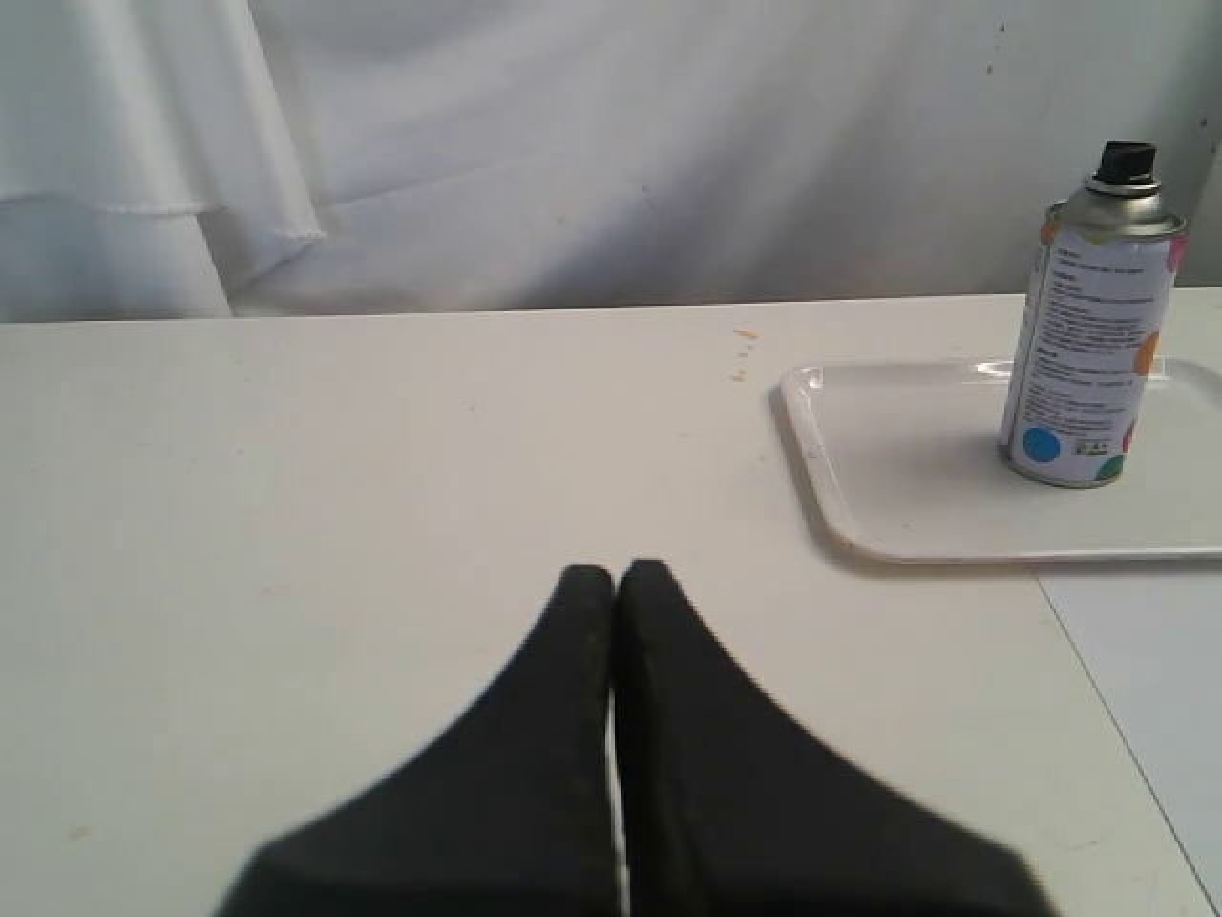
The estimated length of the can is 6 inches.
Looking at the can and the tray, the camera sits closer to the can.
